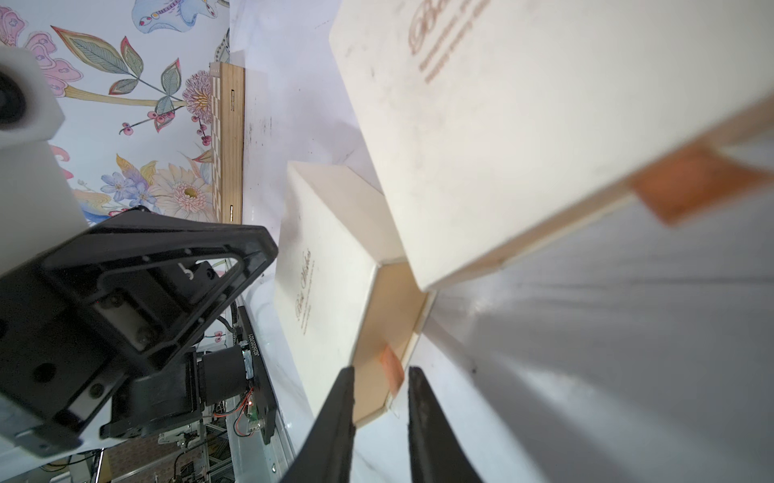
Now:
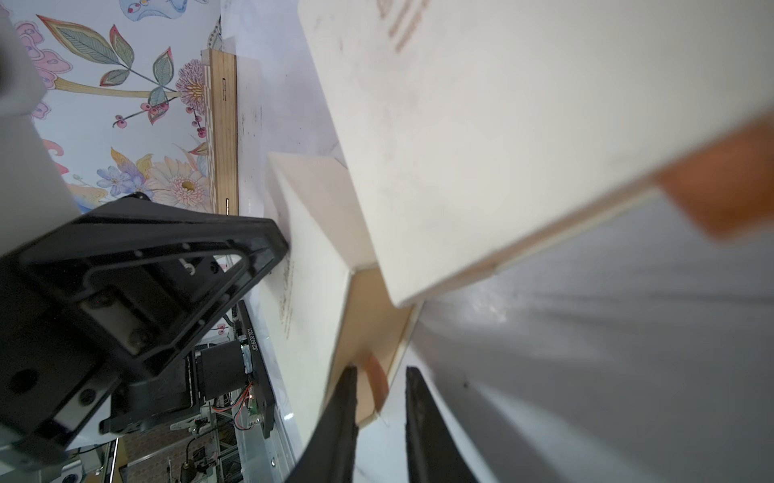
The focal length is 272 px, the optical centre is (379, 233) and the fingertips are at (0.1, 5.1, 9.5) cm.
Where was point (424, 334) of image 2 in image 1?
[434, 327]
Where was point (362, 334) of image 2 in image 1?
[379, 326]
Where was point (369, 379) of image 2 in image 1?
[384, 368]
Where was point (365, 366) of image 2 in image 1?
[380, 356]
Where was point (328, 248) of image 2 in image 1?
[354, 245]
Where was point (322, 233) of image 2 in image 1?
[347, 232]
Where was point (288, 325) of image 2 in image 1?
[306, 321]
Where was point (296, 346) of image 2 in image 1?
[314, 340]
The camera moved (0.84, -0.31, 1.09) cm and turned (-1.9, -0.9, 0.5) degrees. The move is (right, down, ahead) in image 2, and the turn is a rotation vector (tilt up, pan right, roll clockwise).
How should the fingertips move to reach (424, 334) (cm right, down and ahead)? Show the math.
In image 1: (434, 327)
Lens distortion: small
Corrected for the turn = (434, 327) rotated by (1.9, 0.9, -0.5) degrees = (439, 317)
Disparity in y = 317 − 334 = -17 px
Pixels from centre = 317 − 233 = 84 px
Depth = (focal length × move down − pixels from centre × move ahead) / disparity = (272 × (-0.31) − 84 × 1.09) / (-17) = (-84.32 − 91.56) / (-17) = -175.88 / (-17) = 10.3 cm
Right of the camera ≈ 1.7 cm
Down from the camera ≈ 3.6 cm
Offset = (right, down, depth) − fingertips = (1.7, 3.6, 10.3) − (0.1, 5.1, 9.5) = (1.6, -1.5, 0.8) cm
Between the fingers? maybe
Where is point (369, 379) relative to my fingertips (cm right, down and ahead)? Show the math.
In image 1: (384, 368)
Lens distortion: small
Corrected for the turn = (384, 368) rotated by (1.9, 0.9, -0.5) degrees = (389, 357)
Disparity in y = 357 − 379 = -22 px
Pixels from centre = 357 − 233 = 124 px
Depth = (focal length × move down − pixels from centre × move ahead) / disparity = (272 × (-0.31) − 124 × 1.09) / (-22) = (-84.32 − 135.16) / (-22) = -219.48 / (-22) = 10.0 cm
Right of the camera ≈ -0.3 cm
Down from the camera ≈ 5.0 cm
Offset = (right, down, depth) − fingertips = (-0.3, 5.0, 10.0) − (0.1, 5.1, 9.5) = (-0.4, -0.1, 0.5) cm
Between the fingers? yes
